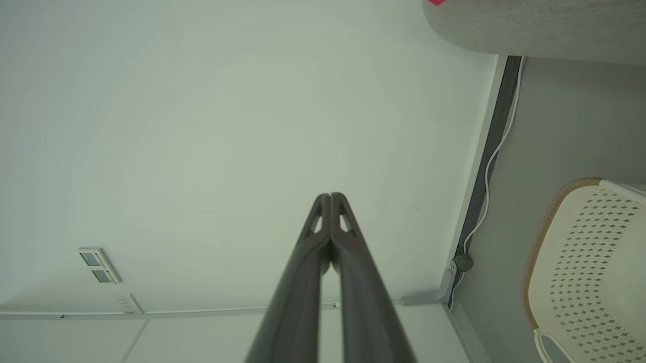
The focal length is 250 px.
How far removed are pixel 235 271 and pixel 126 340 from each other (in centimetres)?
45.5

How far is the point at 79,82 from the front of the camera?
0.530 meters

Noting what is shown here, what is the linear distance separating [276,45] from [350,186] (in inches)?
15.28

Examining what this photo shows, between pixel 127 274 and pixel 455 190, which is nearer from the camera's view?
pixel 455 190

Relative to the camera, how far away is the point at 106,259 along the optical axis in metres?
0.780

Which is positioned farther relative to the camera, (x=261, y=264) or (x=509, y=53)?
(x=261, y=264)

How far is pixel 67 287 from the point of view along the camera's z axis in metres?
0.836

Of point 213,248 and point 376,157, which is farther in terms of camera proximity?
point 213,248

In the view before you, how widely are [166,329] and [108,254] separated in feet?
1.071

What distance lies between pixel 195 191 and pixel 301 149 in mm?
314

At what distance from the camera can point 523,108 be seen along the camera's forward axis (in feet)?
1.809

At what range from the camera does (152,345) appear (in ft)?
2.642

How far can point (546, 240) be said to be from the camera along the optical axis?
37.9 cm

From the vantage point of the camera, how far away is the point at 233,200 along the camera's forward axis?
0.696m

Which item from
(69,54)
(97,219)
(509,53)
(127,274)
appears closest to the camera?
(509,53)

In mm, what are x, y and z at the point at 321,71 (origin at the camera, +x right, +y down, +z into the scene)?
(-4, -242, 550)

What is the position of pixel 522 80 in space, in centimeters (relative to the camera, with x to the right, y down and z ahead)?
(44.4, -22.5, 54.3)

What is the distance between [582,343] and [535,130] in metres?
0.401

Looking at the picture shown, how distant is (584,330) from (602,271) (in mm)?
99

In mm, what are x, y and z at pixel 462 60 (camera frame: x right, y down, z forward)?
(309, -269, 547)

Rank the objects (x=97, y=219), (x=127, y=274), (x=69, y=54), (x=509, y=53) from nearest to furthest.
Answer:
(x=509, y=53)
(x=69, y=54)
(x=97, y=219)
(x=127, y=274)

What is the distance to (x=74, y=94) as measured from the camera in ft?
1.777

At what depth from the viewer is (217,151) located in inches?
24.60
